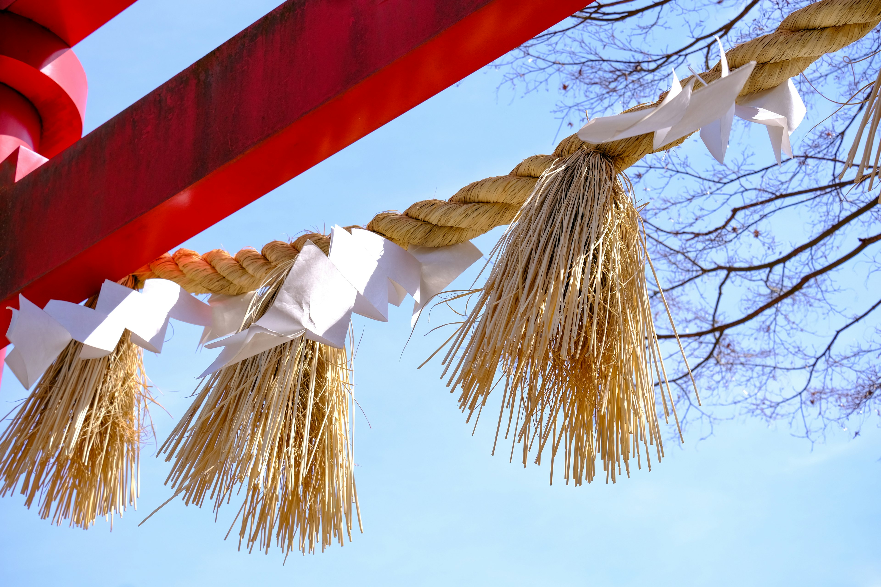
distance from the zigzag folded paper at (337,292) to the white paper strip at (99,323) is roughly 0.4 meters
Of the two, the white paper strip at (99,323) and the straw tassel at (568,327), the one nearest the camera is the straw tassel.
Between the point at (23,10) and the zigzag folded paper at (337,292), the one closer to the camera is the zigzag folded paper at (337,292).
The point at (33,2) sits 2.3 meters from the camera.
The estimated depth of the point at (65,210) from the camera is 2.0 meters.
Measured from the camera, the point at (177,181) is 1.9 meters away.
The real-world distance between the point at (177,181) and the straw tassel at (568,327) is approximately 0.7 meters.
